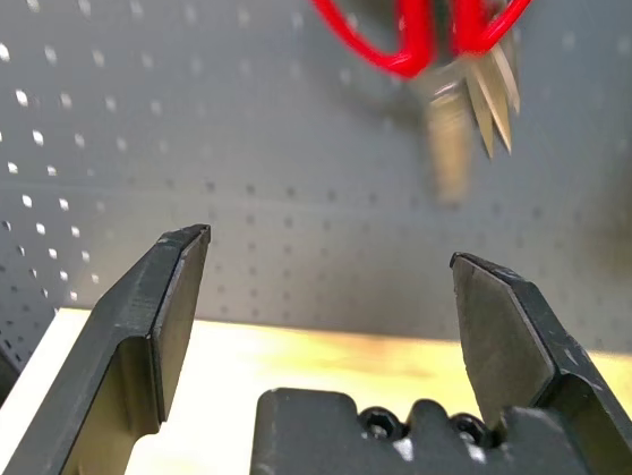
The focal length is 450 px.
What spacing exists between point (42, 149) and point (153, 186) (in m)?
0.066

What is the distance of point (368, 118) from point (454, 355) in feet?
0.643

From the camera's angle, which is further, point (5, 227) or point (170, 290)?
point (5, 227)

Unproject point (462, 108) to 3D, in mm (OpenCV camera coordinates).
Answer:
(73, -64, 222)

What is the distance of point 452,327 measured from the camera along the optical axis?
1.122 feet

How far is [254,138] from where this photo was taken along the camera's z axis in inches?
9.49

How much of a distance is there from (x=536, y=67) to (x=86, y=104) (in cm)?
22.7

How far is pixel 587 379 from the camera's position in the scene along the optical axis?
0.077 m

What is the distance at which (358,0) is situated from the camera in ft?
0.622

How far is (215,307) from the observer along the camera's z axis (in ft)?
1.132

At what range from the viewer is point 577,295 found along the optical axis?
1.031 ft

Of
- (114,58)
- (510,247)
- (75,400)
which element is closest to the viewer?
(75,400)

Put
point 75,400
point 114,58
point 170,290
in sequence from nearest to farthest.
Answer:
1. point 75,400
2. point 170,290
3. point 114,58

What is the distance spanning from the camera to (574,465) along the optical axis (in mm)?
62

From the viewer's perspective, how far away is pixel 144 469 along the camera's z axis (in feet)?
0.903

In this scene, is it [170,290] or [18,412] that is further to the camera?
[18,412]

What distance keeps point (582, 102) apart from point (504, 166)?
0.047m

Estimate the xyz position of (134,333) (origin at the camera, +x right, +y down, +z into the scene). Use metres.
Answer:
(-0.030, 0.016, 0.072)

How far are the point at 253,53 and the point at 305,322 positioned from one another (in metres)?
0.209

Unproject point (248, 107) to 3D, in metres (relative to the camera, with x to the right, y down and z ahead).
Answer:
(-0.035, -0.067, 0.228)

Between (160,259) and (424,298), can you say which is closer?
(160,259)

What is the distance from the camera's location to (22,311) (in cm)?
36.6
